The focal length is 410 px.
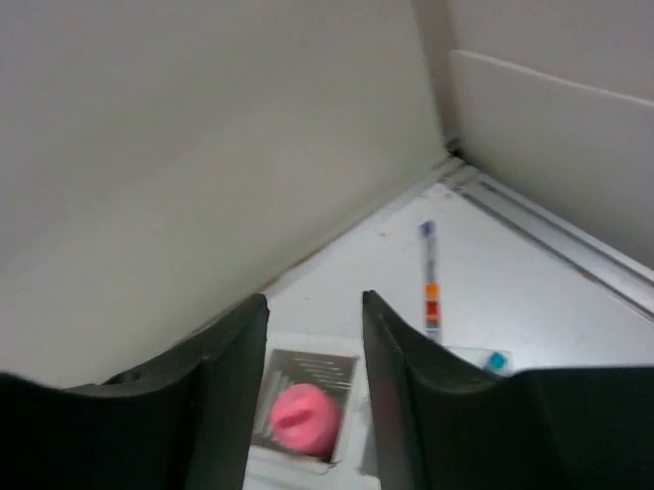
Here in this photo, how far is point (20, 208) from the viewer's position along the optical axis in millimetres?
391

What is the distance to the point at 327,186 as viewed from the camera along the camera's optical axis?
1.766ft

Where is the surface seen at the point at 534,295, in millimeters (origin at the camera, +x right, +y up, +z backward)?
(211, -49, -411)

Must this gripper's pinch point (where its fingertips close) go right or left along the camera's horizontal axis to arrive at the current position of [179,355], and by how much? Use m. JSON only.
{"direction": "left", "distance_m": 0.028}

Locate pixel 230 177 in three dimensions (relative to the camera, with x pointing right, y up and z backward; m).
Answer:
(-0.115, 0.083, -0.471)

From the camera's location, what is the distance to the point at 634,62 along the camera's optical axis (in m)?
0.32

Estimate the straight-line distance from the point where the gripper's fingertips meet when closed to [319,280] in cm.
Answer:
37.5

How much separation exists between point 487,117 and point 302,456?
44.9 centimetres

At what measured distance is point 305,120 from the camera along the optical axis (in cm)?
47.5

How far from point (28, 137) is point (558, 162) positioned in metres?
0.54

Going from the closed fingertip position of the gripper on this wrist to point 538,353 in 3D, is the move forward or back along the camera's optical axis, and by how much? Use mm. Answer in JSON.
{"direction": "forward", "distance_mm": 226}

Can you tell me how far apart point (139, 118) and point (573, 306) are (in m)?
0.46

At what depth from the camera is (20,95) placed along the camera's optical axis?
1.132 feet

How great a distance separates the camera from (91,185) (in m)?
0.41

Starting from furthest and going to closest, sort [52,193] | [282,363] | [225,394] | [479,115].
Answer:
[479,115], [52,193], [282,363], [225,394]

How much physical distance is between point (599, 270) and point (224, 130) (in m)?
0.43

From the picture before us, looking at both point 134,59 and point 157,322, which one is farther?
point 157,322

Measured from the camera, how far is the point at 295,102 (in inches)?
18.04

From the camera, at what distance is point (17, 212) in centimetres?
39.1

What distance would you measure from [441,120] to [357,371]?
0.42 metres

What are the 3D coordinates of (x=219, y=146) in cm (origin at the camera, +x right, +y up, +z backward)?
(-12.2, 11.2, -44.6)

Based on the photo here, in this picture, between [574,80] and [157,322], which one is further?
[157,322]

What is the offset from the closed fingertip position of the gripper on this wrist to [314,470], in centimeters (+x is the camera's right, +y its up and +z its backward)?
(-0.4, -12.1, -10.3)

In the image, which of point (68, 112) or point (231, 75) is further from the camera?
point (231, 75)

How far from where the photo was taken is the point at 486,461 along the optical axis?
0.04 meters

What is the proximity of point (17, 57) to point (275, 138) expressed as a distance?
0.792 ft

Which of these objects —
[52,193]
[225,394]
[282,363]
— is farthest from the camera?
[52,193]
